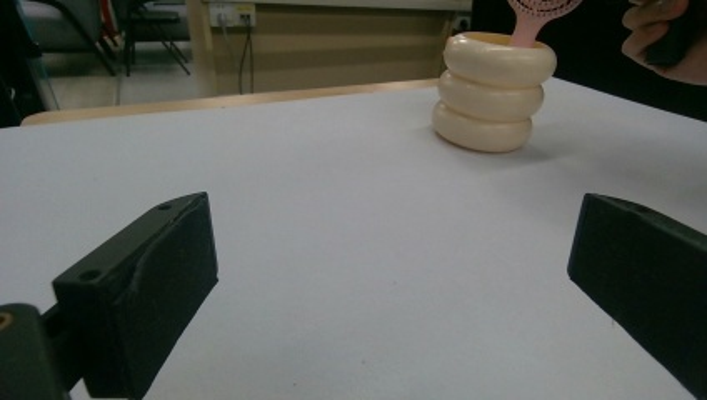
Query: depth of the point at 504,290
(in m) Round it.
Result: Approximately 0.21 meters
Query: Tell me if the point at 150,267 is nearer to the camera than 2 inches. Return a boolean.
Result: False
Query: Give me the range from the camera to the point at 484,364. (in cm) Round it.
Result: Approximately 17 centimeters
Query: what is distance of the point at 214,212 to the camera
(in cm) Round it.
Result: Approximately 25 centimeters
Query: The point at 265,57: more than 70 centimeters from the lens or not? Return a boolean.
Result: True
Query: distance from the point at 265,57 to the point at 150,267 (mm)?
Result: Approximately 1603 millimeters
